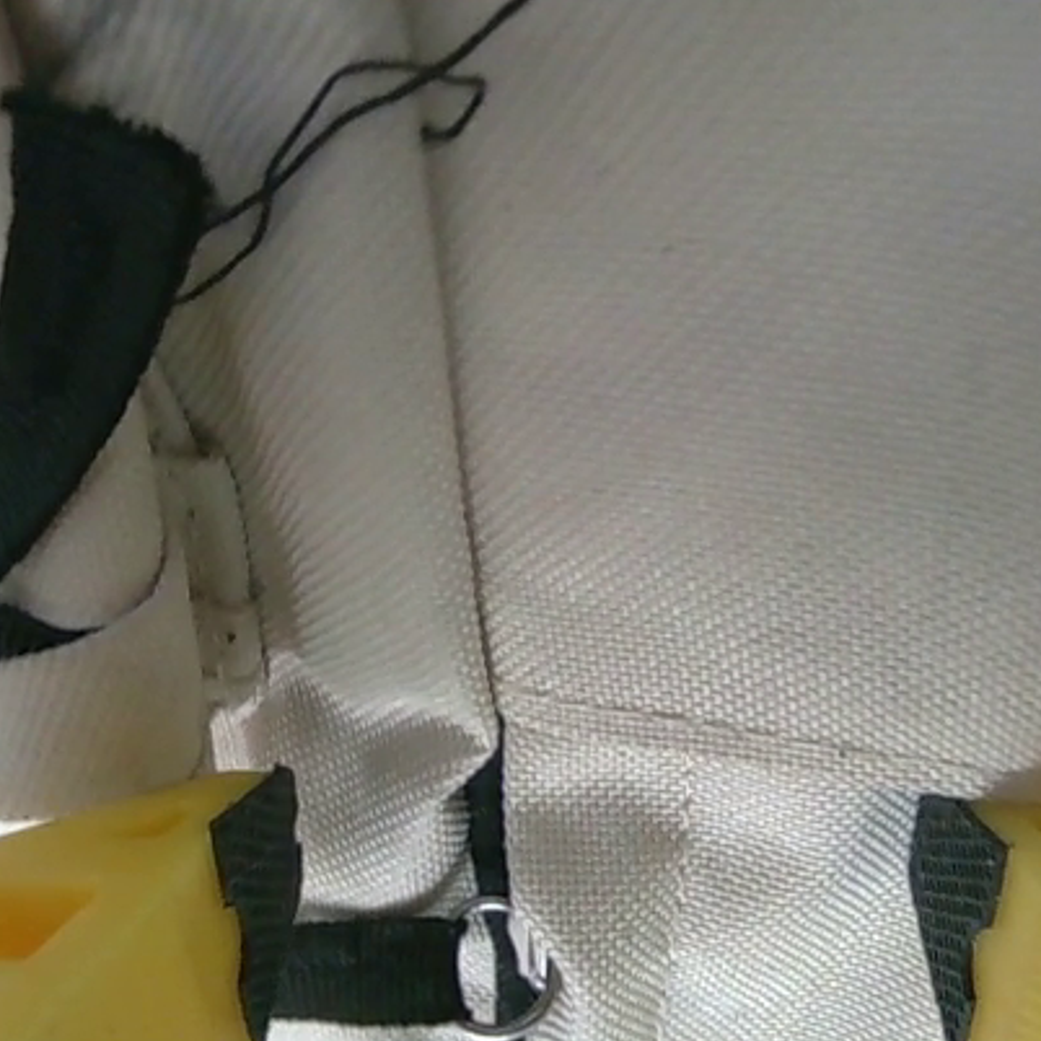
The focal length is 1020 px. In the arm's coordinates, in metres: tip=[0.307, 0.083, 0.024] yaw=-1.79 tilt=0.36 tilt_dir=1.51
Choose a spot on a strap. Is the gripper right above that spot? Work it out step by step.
Strap: at (42, 356)
Spot straight below the gripper: (608, 820)
Offset right in the image ≈ -0.038 m
Offset up in the image ≈ 0.046 m
Image right, in the arm's axes = (cos(yaw), sin(yaw)) = (cos(-1.79), sin(-1.79)) = (-0.217, -0.976)
Image up, in the arm's axes = (-sin(yaw), cos(yaw)) = (0.976, -0.217)
Move = offset right × image right + offset up × image up = -0.038 × (-0.217, -0.976) + 0.046 × (0.976, -0.217) = (0.053, 0.027) m
Target = tip + move = (0.307, 0.083) + (0.053, 0.027) = (0.360, 0.110) m
Length of the move = √(0.053² + 0.027²) = 0.059 m
Lined up (within 0.02 m)? 0.059 ≥ 0.02, so no
